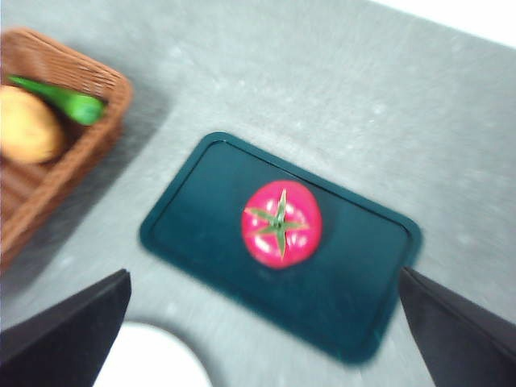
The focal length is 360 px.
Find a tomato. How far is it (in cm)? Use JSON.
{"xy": [281, 223], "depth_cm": 31.4}
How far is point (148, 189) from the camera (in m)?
0.410
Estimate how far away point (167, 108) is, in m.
0.450
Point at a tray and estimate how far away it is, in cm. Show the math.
Position in the image: (197, 218)
Edges: (174, 178), (396, 301)
Size in pixels = sqrt((396 - 174)^2 + (301 - 178)^2) = 254 px
True size ≈ 26.3 cm
Distance = focal length * true size / size in pixels = 360 * 26.3 / 254 = 37.3 cm
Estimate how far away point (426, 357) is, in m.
0.106
